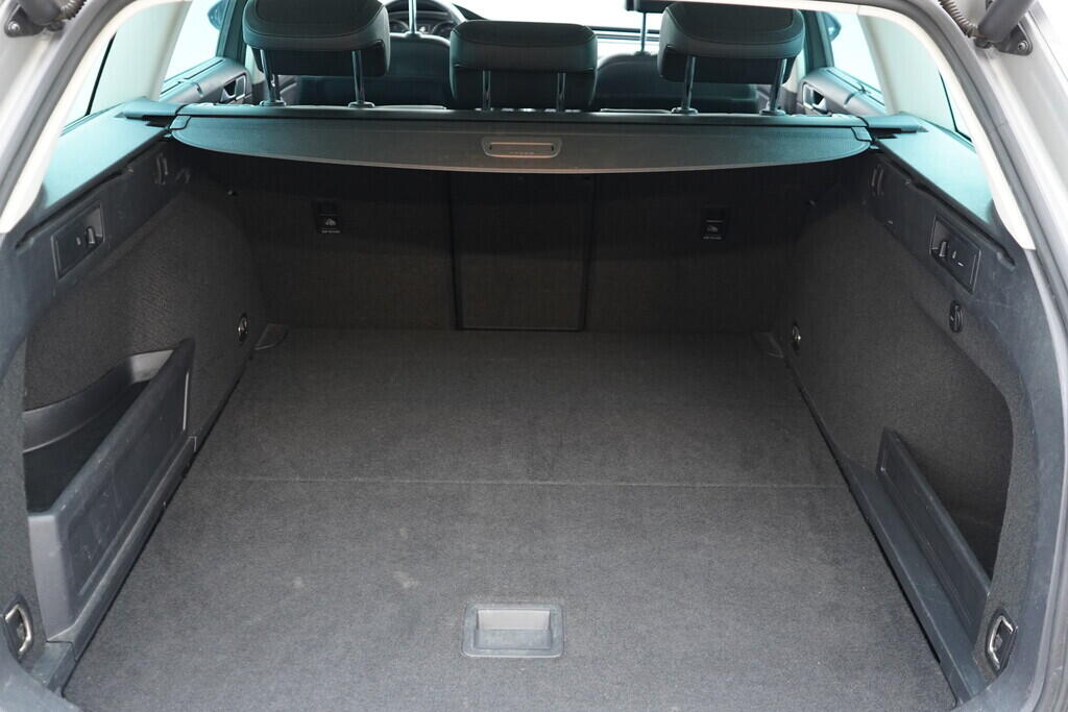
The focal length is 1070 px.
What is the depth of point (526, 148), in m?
1.597
